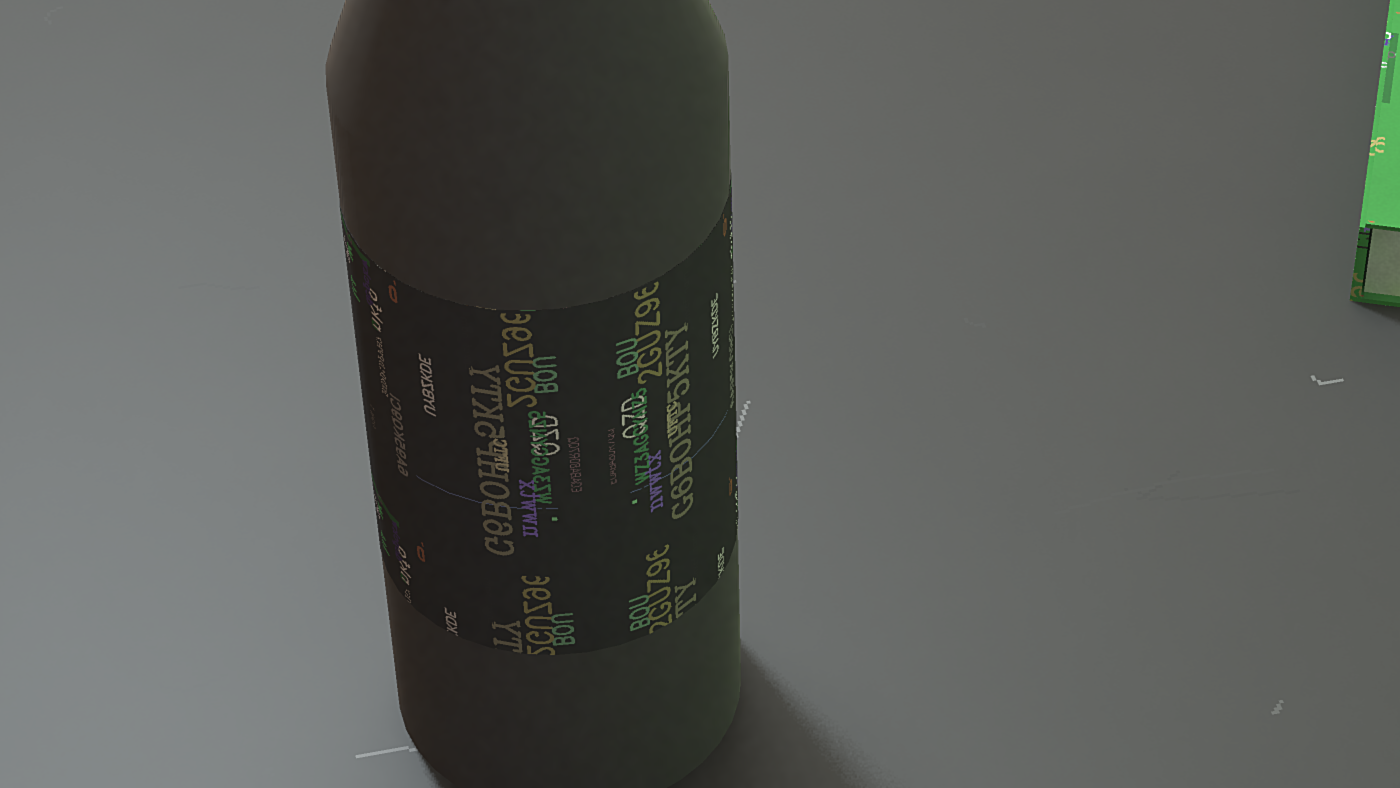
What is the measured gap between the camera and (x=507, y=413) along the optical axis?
21.55 inches

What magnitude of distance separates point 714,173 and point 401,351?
0.181ft

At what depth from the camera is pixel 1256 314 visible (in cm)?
69.9

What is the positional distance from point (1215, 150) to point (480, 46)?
0.26 metres

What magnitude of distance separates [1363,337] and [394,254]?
0.23m

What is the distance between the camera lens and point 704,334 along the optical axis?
0.56 metres

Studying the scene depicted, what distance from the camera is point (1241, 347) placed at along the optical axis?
2.270ft

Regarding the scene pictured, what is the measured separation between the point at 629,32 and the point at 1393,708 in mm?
201

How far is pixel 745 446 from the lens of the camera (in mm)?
675

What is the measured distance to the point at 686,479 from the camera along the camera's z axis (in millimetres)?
570

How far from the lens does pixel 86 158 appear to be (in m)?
0.74

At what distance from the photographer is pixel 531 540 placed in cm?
56.6

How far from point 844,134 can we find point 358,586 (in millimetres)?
155

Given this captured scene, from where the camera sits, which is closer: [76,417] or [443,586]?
[443,586]

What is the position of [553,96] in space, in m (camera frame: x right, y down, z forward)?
(-0.021, -0.042, 0.511)

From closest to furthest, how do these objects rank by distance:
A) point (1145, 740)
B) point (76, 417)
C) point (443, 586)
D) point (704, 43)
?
point (704, 43) → point (443, 586) → point (1145, 740) → point (76, 417)

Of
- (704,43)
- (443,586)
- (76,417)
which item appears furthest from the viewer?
(76,417)

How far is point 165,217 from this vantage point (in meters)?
0.73

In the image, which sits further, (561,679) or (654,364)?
(561,679)

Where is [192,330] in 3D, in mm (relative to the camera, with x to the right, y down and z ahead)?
(-98, -12, 702)

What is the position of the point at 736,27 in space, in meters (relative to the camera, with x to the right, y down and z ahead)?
(0.008, -0.078, 0.767)

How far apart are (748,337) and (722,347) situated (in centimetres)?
13.3

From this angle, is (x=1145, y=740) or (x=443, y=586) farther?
(x=1145, y=740)
